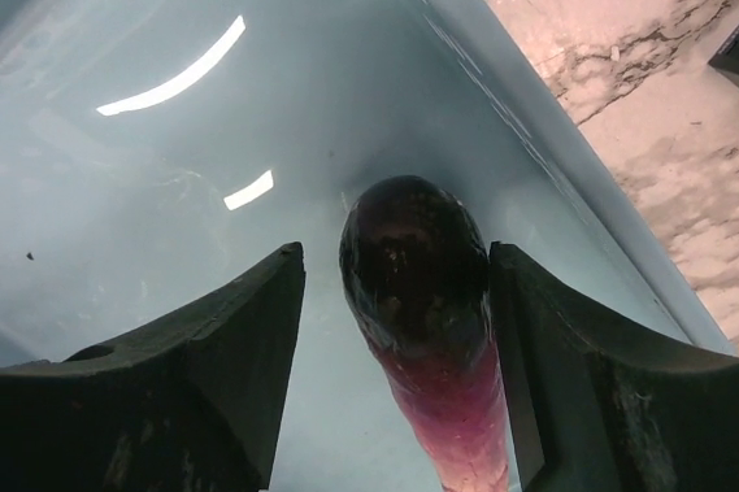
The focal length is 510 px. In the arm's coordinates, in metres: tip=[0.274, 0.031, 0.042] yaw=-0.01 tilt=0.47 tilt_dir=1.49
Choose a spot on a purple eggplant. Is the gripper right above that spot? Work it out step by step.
Purple eggplant: pixel (413, 258)
Where the gripper would land: (399, 257)
Gap right in the picture: about 0.004 m
Gap up in the picture: about 0.009 m
Picture right, in the arm's axes = (cos(yaw), sin(yaw)) = (cos(-0.01), sin(-0.01)) = (1.000, -0.010)
Picture up, in the arm's axes = (-sin(yaw), cos(yaw)) = (0.010, 1.000)
Move = gap right * picture right + gap up * picture up = 0.004 * (1.000, -0.010) + 0.009 * (0.010, 1.000) = (0.004, 0.009) m
Goal = tip + move = (0.274, 0.031) + (0.004, 0.009) = (0.278, 0.040) m
Length of the move = sqrt(0.004^2 + 0.009^2) = 0.010 m
Lined up (within 0.02 m)? 0.010 < 0.02, so yes
